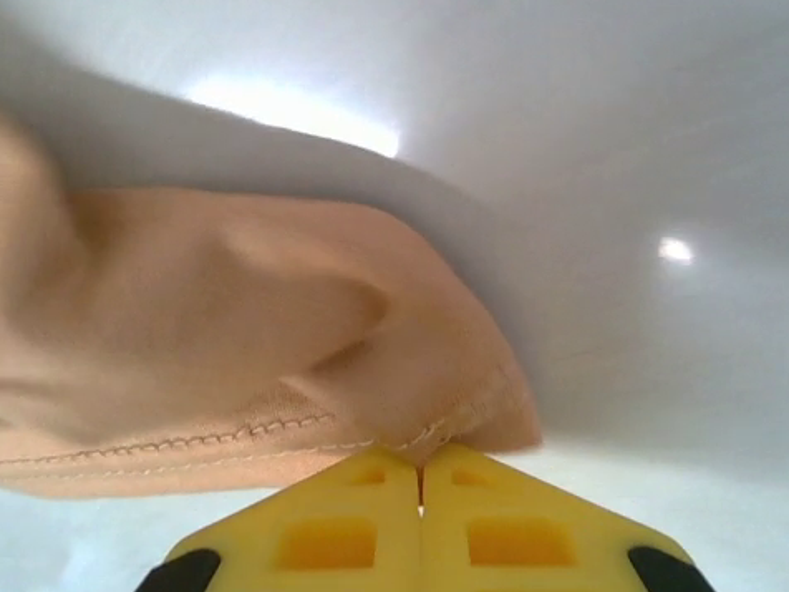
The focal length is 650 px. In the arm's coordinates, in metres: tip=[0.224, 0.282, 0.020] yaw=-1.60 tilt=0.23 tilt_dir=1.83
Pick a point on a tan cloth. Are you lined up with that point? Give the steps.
Tan cloth: pixel (110, 342)
Going straight down, the gripper lands at: (433, 429)
Gap right in the image: about -0.044 m
Gap up in the image: about 0.020 m
Image right, in the arm's axes = (cos(yaw), sin(yaw)) = (cos(-1.60), sin(-1.60)) = (-0.029, -1.000)
Image up, in the arm's axes = (-sin(yaw), cos(yaw)) = (1.000, -0.029)
Move = gap right * image right + gap up * image up = -0.044 * (-0.029, -1.000) + 0.020 * (1.000, -0.029) = (0.021, 0.043) m
New position = tip + move = (0.224, 0.282) + (0.021, 0.043) = (0.245, 0.325) m
Length of the move = sqrt(0.021^2 + 0.043^2) = 0.048 m
Lined up (within 0.02 m)? 0.048 >= 0.02, so no
